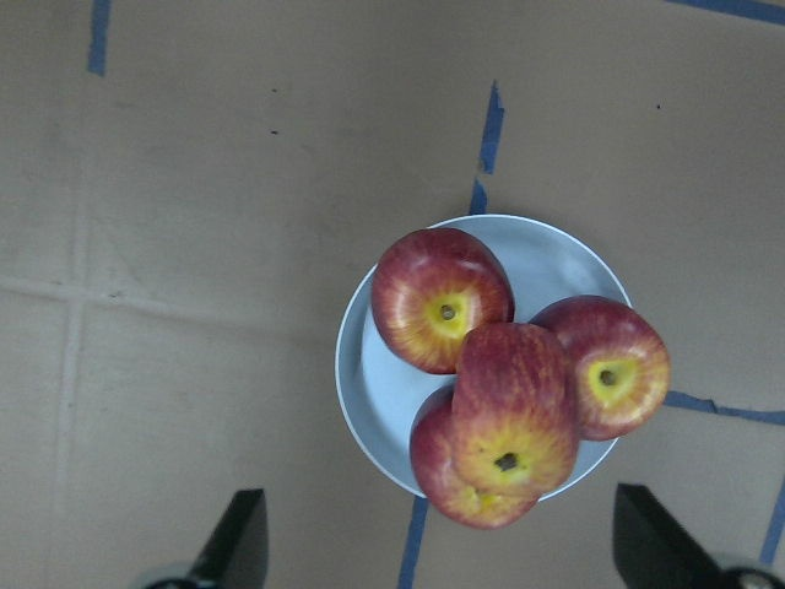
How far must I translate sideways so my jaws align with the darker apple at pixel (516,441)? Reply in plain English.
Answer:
Best guess: 3.6cm right.
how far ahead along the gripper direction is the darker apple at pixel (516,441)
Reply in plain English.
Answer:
About 6.7cm along the axis.
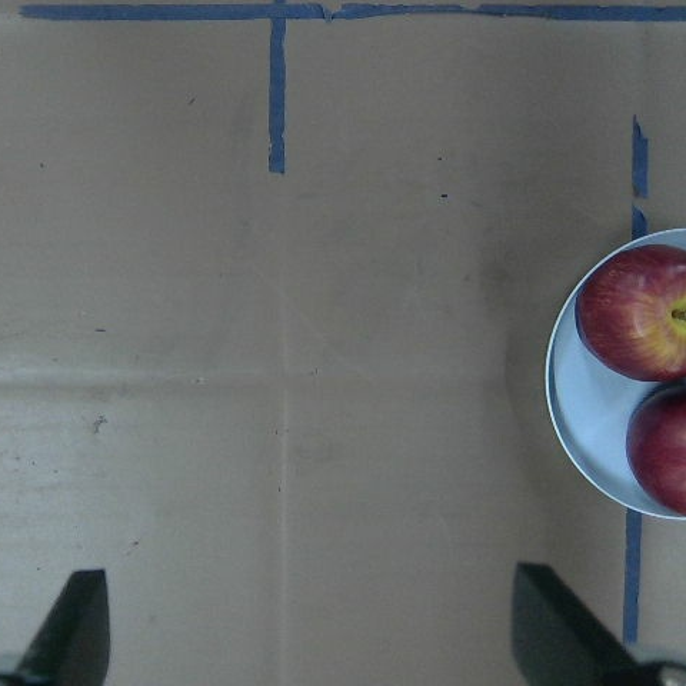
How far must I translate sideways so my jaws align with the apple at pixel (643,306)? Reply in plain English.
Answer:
Best guess: 19.7cm right.
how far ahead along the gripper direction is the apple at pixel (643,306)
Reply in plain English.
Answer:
About 20.4cm along the axis.
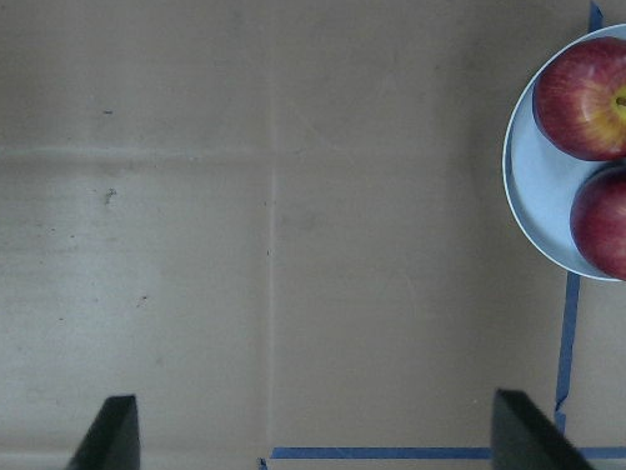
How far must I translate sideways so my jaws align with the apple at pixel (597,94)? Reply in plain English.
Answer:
Best guess: 18.5cm right.
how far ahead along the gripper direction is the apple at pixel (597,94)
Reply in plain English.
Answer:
About 19.5cm along the axis.
